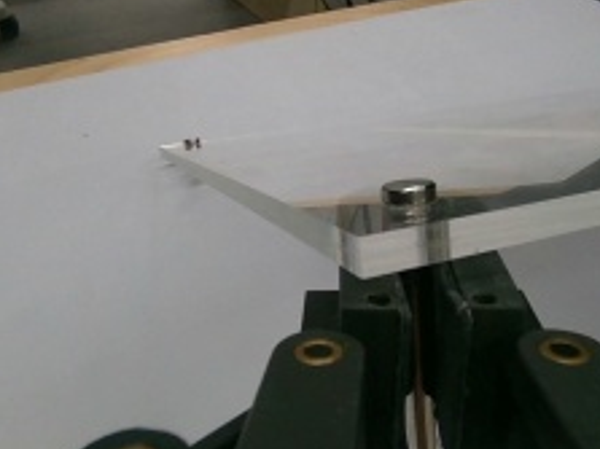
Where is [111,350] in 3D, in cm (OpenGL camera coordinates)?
(-6.7, -4.6, -21.6)

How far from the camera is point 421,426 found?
91 millimetres

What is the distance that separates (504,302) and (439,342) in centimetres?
1.3

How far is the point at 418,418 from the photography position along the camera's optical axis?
0.299 feet

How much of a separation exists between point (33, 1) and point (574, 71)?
71.13 inches

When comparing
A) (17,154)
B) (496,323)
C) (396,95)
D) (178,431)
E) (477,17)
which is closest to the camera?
(496,323)

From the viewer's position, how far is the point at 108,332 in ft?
0.73

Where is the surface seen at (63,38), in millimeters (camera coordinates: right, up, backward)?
(-642, 506, -1646)

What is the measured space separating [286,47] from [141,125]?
0.423 ft

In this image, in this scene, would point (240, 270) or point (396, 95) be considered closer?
point (240, 270)

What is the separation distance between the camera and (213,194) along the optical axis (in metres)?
0.28

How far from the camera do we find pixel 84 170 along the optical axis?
0.29 meters

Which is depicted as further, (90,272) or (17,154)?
(17,154)

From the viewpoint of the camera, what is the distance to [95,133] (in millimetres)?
315

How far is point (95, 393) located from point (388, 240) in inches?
6.10

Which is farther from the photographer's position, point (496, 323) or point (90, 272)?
point (90, 272)

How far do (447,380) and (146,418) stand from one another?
141mm

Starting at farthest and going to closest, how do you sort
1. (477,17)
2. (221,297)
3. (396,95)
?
(477,17)
(396,95)
(221,297)

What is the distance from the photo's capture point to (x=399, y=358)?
3.14 inches

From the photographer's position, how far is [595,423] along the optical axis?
0.06 m

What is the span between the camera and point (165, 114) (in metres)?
0.33

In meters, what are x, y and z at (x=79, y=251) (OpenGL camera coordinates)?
(-0.091, -0.011, -0.251)
